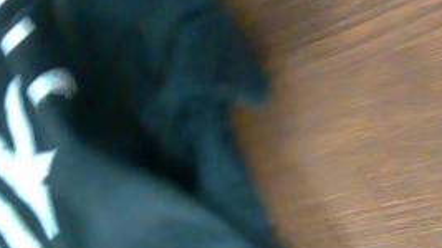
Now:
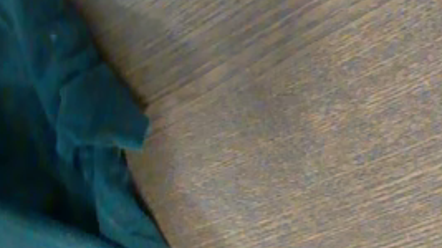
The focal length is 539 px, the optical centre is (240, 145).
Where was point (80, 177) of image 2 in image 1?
[182, 129]
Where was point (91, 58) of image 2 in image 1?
[212, 0]
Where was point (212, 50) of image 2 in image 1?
[355, 5]
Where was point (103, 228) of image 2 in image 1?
[202, 189]
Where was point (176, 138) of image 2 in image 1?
[295, 99]
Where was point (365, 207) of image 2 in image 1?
out of view
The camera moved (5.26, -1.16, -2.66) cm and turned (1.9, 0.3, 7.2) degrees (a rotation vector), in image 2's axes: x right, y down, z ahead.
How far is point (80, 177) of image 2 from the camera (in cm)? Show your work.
Match in image 1: (182, 129)
Lens distortion: small
Corrected for the turn = (182, 129) rotated by (-1.9, -0.3, -7.2) degrees = (179, 154)
Disparity in x = 179 - 80 = 99 px
Pixels from centre = 179 - 240 = -61 px
Depth = (focal length × move right - pixels from centre × move ahead) / disparity = (539 × 5.26 - (-61) × (-2.66)) / 99 = (2835.14 - 162.26) / 99 = 2672.88 / 99 = 27.0 cm
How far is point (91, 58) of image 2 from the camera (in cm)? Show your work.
Match in image 1: (212, 0)
Lens distortion: small
Corrected for the turn = (212, 0) rotated by (-1.9, -0.3, -7.2) degrees = (193, 24)
Disparity in x = 193 - 91 = 102 px
Pixels from centre = 193 - 240 = -47 px
Depth = (focal length × move right - pixels from centre × move ahead) / disparity = (539 × 5.26 - (-47) × (-2.66)) / 102 = (2835.14 - 125.02) / 102 = 2710.12 / 102 = 26.6 cm
